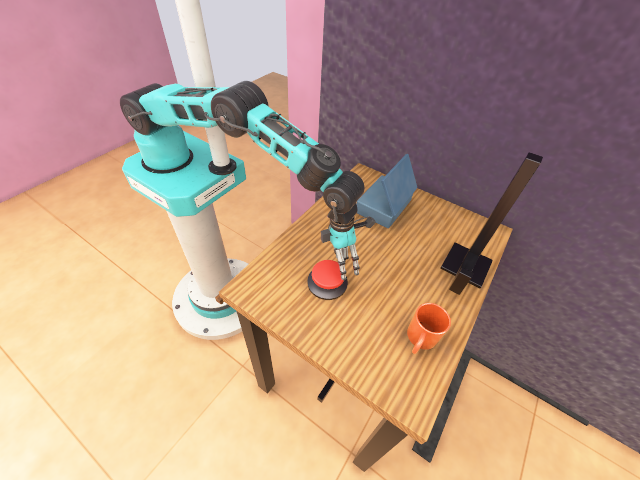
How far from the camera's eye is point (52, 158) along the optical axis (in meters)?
2.294

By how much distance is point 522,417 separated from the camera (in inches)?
56.71

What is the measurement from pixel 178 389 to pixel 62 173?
6.426 ft

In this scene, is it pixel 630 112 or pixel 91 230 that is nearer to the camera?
pixel 630 112

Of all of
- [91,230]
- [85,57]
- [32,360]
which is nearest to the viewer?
[32,360]

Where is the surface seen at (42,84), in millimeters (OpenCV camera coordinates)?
(-1765, -989, 2061)

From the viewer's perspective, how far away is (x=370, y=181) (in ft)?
3.999

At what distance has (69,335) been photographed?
1.589 m

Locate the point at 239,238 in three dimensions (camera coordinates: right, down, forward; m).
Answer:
(-0.511, -0.010, 2.058)

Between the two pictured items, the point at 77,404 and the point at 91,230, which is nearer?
the point at 77,404

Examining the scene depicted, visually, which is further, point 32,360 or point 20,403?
point 32,360

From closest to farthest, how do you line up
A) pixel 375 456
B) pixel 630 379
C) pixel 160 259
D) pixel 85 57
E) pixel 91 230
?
pixel 375 456 < pixel 630 379 < pixel 160 259 < pixel 91 230 < pixel 85 57

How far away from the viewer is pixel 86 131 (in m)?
2.396

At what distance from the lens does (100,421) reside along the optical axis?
4.437ft

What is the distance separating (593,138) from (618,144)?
5.3cm

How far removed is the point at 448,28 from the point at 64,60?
2.427 meters

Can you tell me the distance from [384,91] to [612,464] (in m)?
1.750

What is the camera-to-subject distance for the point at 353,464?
129.5cm

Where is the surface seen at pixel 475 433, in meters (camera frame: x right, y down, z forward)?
(0.667, 0.830, 1.389)

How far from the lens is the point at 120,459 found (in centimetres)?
127.0

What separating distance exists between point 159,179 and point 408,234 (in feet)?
2.635

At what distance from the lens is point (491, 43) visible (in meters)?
0.817

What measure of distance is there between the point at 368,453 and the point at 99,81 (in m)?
2.820
